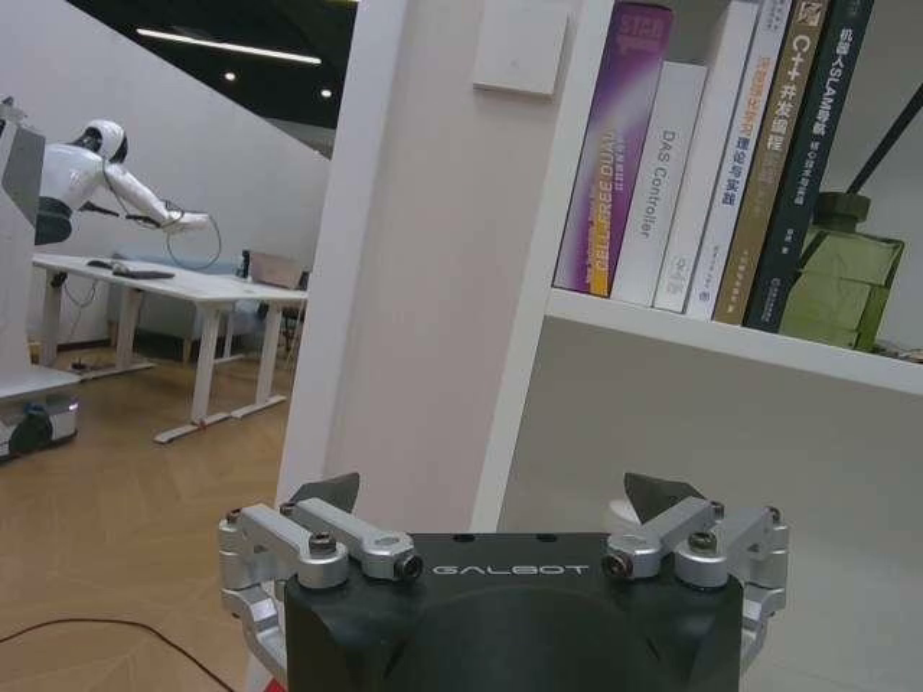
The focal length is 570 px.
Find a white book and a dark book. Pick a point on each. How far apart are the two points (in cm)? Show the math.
White book: pixel (652, 189), depth ≈ 39.9 cm
Dark book: pixel (812, 144), depth ≈ 37.6 cm
Difference across the image ≈ 10.2 cm
Depth difference = 39.9 − 37.6 = 2.3 cm
Distance = √(difference across the image² + depth difference²) = √(10.2² + 2.3²) = 10.5 cm
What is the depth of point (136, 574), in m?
1.712
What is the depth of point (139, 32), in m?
5.695
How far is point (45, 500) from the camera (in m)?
1.995
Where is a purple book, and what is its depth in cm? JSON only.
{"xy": [613, 144], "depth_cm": 40.1}
